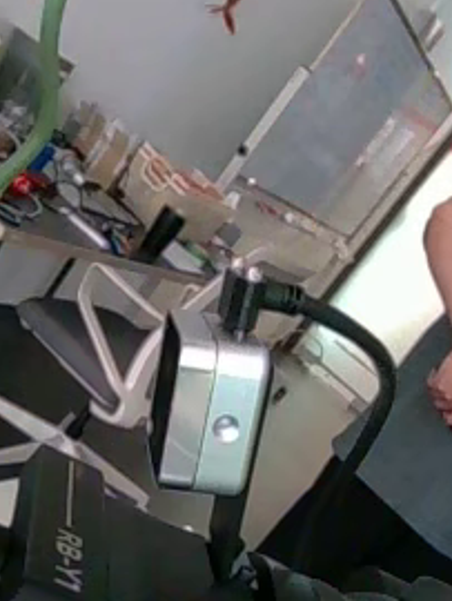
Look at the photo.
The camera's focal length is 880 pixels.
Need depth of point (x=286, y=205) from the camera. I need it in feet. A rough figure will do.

15ft

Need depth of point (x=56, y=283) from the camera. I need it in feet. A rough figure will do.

12ft

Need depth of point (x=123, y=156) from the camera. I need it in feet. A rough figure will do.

10ft

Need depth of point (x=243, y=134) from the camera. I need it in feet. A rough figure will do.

13ft

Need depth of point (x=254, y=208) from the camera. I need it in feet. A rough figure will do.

14ft

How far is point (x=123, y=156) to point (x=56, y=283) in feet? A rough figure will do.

3ft

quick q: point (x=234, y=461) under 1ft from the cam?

Yes

